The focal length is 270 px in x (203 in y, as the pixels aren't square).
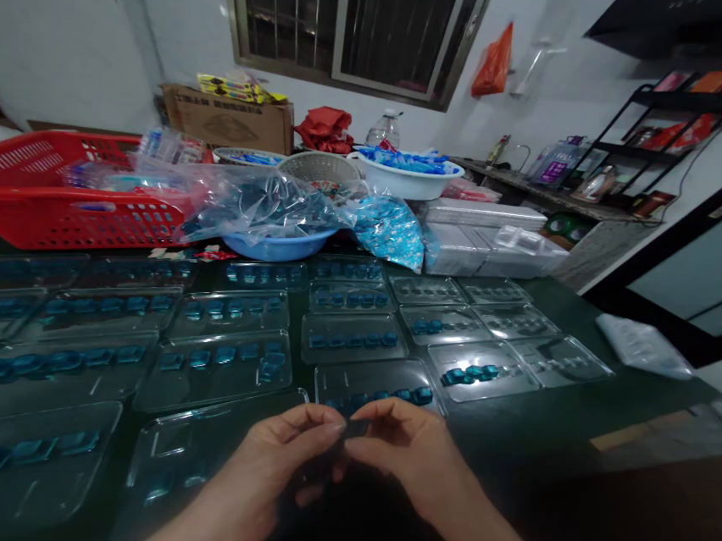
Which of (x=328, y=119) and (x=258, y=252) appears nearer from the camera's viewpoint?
(x=258, y=252)

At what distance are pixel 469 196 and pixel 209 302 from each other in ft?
2.52

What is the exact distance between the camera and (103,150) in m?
0.73

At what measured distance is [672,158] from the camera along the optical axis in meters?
1.21

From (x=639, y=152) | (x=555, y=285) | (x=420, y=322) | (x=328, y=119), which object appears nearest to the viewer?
(x=420, y=322)

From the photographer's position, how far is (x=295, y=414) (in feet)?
0.74

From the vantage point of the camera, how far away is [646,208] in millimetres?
1256

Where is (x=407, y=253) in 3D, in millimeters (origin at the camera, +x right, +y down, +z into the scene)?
(109, -52, 612)

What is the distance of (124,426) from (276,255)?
355 mm

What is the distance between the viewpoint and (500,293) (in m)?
0.58

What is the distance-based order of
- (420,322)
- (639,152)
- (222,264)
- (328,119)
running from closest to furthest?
(420,322), (222,264), (328,119), (639,152)

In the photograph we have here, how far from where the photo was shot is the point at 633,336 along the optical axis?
18.71 inches

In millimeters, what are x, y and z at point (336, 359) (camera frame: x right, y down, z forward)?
(-32, 165, 368)

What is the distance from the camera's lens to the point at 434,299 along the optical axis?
52.4 centimetres

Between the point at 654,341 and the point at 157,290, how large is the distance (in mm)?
894

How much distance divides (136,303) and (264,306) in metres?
0.17

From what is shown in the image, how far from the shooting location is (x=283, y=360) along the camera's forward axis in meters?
0.35

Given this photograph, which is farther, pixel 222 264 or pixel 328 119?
pixel 328 119

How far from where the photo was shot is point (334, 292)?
19.70 inches

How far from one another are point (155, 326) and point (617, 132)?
2.08m

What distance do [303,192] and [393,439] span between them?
0.51 m

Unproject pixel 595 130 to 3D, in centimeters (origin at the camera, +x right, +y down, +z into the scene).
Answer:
(125.0, -100.0, 136.4)
